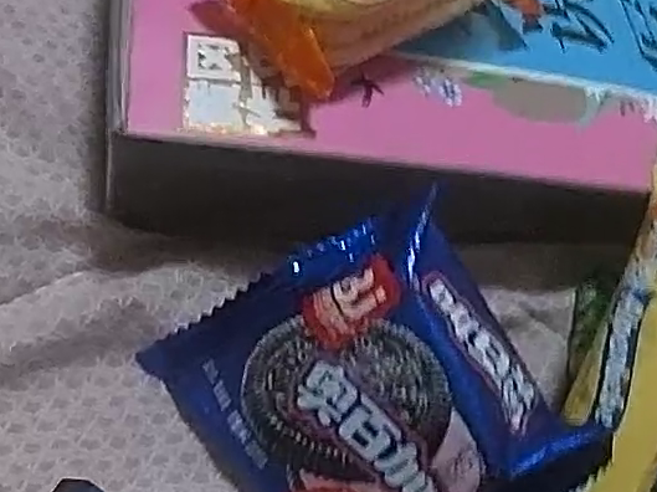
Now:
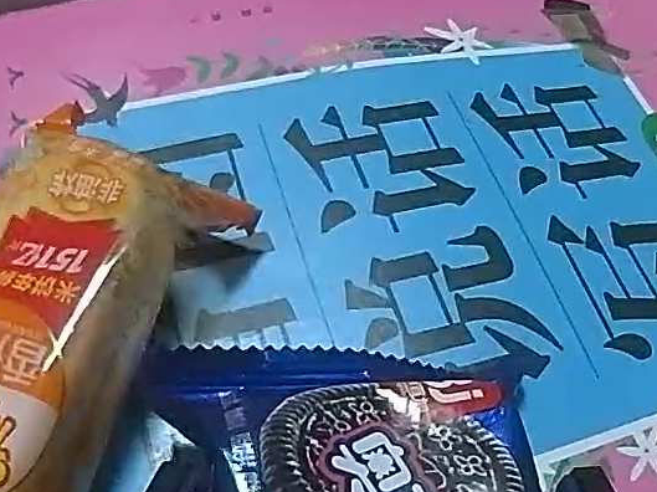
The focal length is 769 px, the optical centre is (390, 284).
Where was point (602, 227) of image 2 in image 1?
[644, 4]
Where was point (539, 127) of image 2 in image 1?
out of view
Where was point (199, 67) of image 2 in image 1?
out of view
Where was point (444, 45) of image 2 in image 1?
out of view
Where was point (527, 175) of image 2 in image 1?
out of view
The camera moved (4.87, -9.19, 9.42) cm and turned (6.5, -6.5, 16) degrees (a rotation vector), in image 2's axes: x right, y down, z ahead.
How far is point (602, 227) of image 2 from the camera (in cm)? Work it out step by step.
Match in image 1: (644, 4)
Lens distortion: too large to triangulate
Depth by eye ≈ 18.0 cm
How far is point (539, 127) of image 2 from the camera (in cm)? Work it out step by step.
Match in image 1: out of view, so can't triangulate
Depth by eye ≈ 19.6 cm
